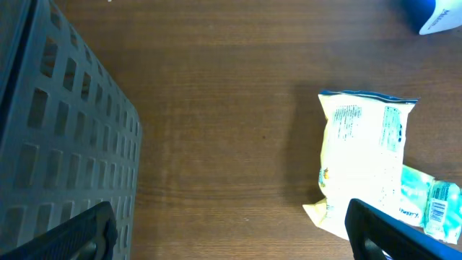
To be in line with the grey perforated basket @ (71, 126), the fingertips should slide 5.0 inches left.
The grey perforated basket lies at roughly 7.2 inches from the camera.
